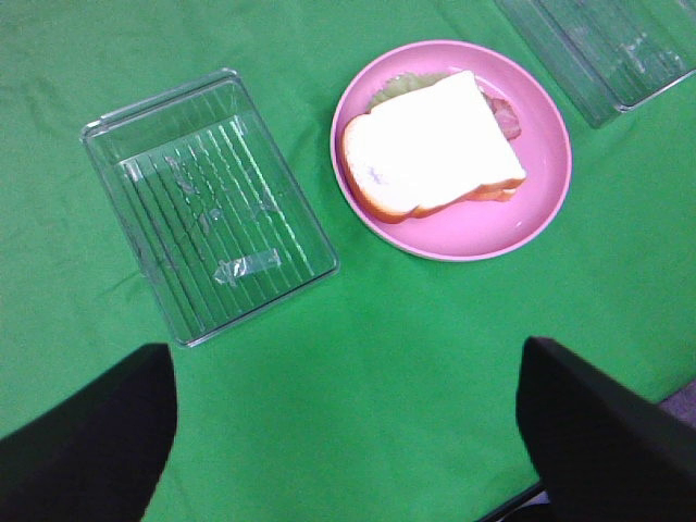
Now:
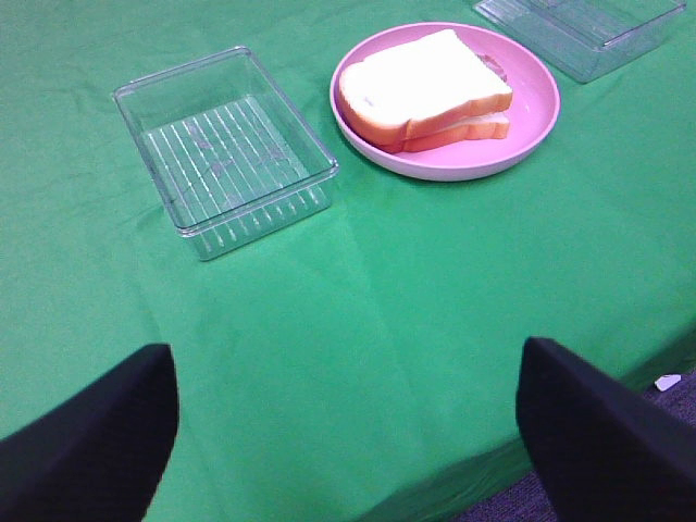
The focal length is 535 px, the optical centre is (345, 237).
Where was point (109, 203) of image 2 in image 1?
[90, 264]
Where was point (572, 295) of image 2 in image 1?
hidden
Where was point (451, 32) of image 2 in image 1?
[469, 74]
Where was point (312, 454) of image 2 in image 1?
out of view
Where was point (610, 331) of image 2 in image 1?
hidden
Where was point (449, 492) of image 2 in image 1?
out of view
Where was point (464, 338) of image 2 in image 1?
[448, 440]
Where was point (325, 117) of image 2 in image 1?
[322, 157]
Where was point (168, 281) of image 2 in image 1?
hidden
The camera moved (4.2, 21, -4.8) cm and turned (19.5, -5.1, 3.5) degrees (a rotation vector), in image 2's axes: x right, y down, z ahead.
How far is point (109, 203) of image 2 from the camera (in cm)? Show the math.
In image 1: (90, 264)
Lens distortion: small
Without the rotation = (90, 264) rotated by (-19.5, 5.1, -3.5) degrees = (136, 468)
Shift in y = 468 − 203 = 265 px
Pixels from centre = 468 − 237 = 231 px
Depth = (focal length × move down − pixels from centre × move ahead) / shift = (535 × 21 − 231 × (-4.8)) / 265 = (11235 − (-1108.8)) / 265 = 12343.8 / 265 = 46.6 cm
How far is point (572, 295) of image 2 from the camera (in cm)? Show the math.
In image 1: hidden, so can't triangulate
Depth by eye ≈ 40.4 cm
